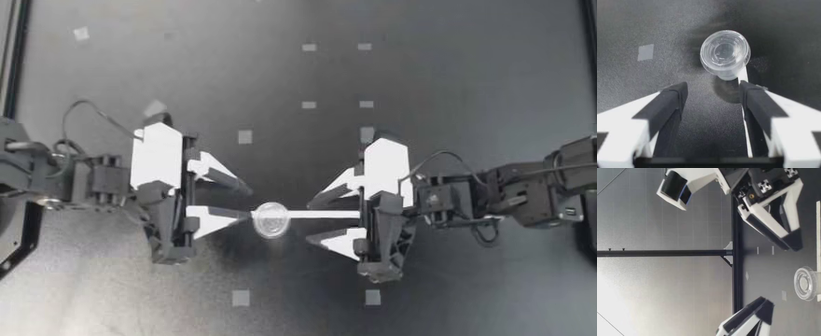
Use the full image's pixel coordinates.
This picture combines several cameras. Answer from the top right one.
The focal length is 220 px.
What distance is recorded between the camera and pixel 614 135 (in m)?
0.06

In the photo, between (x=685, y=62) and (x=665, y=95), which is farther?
(x=685, y=62)

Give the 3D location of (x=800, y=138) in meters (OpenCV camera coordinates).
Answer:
(0.025, 0.014, 0.060)

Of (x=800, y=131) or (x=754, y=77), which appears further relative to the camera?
(x=754, y=77)

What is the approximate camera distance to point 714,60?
192 millimetres

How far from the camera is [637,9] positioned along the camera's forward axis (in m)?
0.29

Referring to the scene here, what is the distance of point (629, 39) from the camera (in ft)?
0.89

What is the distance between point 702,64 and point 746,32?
0.203 feet

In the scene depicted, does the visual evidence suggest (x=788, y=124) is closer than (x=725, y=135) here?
Yes

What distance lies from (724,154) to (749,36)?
5.03 inches

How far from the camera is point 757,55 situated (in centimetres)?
22.8

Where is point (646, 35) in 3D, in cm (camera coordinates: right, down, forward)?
(-7.4, -6.3, 26.9)

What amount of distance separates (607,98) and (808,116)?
21.6 centimetres

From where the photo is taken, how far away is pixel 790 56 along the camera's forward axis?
8.67 inches

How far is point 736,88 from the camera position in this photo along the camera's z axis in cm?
21.4

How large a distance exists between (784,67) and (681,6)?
150mm

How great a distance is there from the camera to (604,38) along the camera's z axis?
28.1 centimetres
